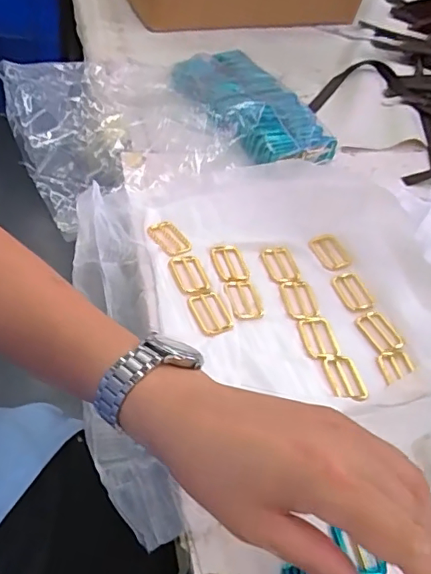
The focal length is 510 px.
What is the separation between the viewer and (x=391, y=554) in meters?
0.231

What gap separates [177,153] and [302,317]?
0.856 ft

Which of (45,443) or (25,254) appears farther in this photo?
(45,443)

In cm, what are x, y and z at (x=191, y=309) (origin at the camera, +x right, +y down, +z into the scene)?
(-2.5, 2.5, 47.4)

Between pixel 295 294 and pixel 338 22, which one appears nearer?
pixel 295 294

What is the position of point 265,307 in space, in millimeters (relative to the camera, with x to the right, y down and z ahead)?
(44, 24, 500)

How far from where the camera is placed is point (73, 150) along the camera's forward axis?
59.1cm

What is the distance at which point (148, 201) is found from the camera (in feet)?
1.795

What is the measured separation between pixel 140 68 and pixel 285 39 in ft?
0.957

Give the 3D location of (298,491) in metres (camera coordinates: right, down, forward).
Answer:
(0.038, 0.098, 0.237)

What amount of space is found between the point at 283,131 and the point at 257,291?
0.232 meters

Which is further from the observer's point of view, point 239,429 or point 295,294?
point 295,294

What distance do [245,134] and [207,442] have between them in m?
0.440

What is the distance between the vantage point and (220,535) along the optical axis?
344 mm

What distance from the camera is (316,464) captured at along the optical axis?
0.785 feet

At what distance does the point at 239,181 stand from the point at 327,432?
35.5 cm

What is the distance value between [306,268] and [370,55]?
0.463m

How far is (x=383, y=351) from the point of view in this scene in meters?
0.493

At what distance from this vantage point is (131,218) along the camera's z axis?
53.3 cm

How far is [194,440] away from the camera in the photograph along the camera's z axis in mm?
268

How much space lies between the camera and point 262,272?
53.4 centimetres

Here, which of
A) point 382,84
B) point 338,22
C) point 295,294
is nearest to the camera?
point 295,294

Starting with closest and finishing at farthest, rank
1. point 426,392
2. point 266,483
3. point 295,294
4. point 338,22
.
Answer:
1. point 266,483
2. point 426,392
3. point 295,294
4. point 338,22
